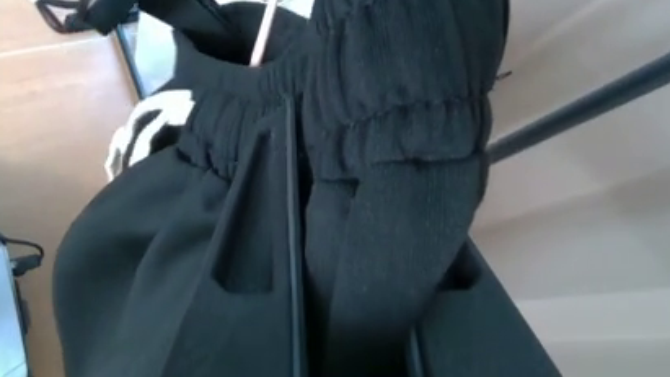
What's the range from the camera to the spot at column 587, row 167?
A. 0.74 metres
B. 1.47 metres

A

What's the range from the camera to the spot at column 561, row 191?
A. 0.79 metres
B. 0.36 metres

A

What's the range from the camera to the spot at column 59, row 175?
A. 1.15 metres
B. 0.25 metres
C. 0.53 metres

A

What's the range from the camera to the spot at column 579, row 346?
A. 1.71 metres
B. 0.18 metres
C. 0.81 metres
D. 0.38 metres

C

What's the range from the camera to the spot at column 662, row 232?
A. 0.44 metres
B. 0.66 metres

B

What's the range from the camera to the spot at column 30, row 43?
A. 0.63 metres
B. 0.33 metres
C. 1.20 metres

C

